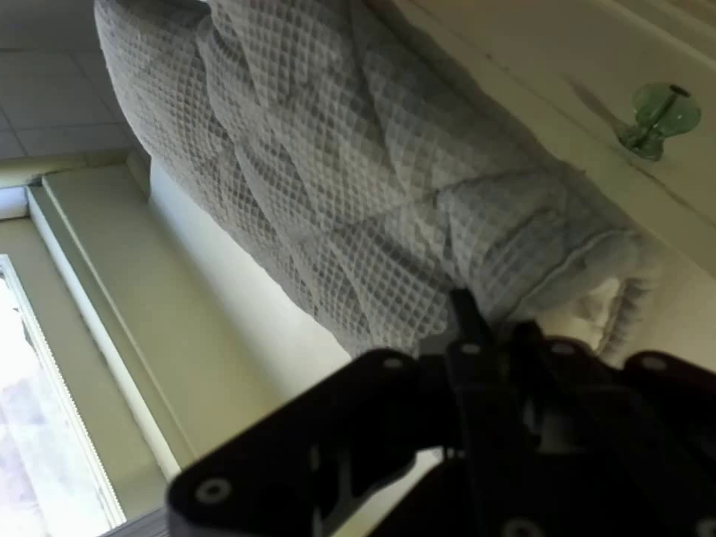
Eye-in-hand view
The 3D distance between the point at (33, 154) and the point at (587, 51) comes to 0.547 m.
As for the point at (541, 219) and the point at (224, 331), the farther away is the point at (224, 331).
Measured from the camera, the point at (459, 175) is 0.158 m away.
